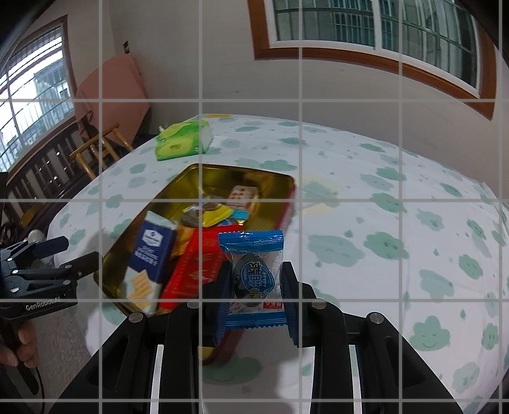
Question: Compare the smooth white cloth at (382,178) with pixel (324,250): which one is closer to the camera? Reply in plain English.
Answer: Pixel (324,250) sits closer.

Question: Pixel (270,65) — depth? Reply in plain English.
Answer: About 97.5 cm from the camera.

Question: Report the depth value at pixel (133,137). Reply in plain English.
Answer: About 180.2 cm.

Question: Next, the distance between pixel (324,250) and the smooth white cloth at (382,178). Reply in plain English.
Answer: They're about 21.4 cm apart.

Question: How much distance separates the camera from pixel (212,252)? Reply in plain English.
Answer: I'd say 19.0 cm.

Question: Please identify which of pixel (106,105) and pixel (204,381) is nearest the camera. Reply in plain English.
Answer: Pixel (204,381).

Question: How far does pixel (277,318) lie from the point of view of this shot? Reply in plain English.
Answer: Close to 10.3 cm.

